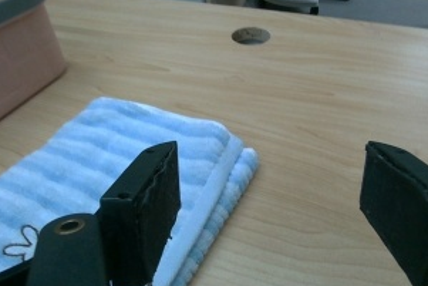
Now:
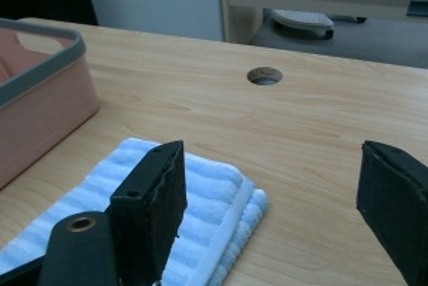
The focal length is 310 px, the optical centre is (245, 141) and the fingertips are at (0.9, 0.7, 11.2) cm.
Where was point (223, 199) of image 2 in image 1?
[208, 158]
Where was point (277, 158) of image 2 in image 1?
[268, 117]
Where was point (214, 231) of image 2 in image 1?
[197, 193]
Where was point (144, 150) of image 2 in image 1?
[116, 108]
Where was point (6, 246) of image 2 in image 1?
out of view
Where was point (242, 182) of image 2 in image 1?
[229, 140]
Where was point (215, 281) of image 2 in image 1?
[200, 247]
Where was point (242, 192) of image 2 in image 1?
[229, 151]
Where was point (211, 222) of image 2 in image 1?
[194, 183]
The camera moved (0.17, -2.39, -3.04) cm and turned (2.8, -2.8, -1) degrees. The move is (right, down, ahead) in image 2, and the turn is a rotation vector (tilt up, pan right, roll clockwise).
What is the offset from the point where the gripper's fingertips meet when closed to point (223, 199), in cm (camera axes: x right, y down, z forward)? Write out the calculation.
In image 1: (208, 158)
Lens distortion: small
With the camera's turn undone = (208, 158) rotated by (-2.8, 2.8, 1) degrees = (223, 173)
Disparity in y = 173 - 199 = -26 px
Pixels from centre = 173 - 141 = 32 px
Depth = (focal length * move down - pixels from centre * move ahead) / disparity = (310 * (-2.39) - 32 * (-3.04)) / (-26) = (-740.9 - (-97.28)) / (-26) = -643.62 / (-26) = 24.8 cm
Right of the camera = (x - centre x) * depth / focal length = (223 - 245) * 24.8 / 310 = -1.8 cm
Down from the camera = (y - centre y) * depth / focal length = (199 - 141) * 24.8 / 310 = 4.6 cm
Offset = (right, down, depth) - fingertips = (-1.8, 4.6, 24.8) - (0.9, 0.7, 11.2) = (-2.7, 3.9, 13.6) cm
Between the fingers? no
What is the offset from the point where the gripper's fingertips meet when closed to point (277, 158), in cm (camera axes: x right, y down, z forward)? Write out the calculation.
In image 1: (268, 117)
Lens distortion: small
With the camera's turn undone = (268, 117) rotated by (-2.8, 2.8, 1) degrees = (284, 133)
Disparity in y = 133 - 158 = -25 px
Pixels from centre = 133 - 141 = -8 px
Depth = (focal length * move down - pixels from centre * move ahead) / disparity = (310 * (-2.39) - (-8) * (-3.04)) / (-25) = (-740.9 - 24.32) / (-25) = -765.22 / (-25) = 30.6 cm
Right of the camera = (x - centre x) * depth / focal length = (277 - 245) * 30.6 / 310 = 3.2 cm
Down from the camera = (y - centre y) * depth / focal length = (158 - 141) * 30.6 / 310 = 1.7 cm
Offset = (right, down, depth) - fingertips = (3.2, 1.7, 30.6) - (0.9, 0.7, 11.2) = (2.3, 1.0, 19.4) cm
Between the fingers? no
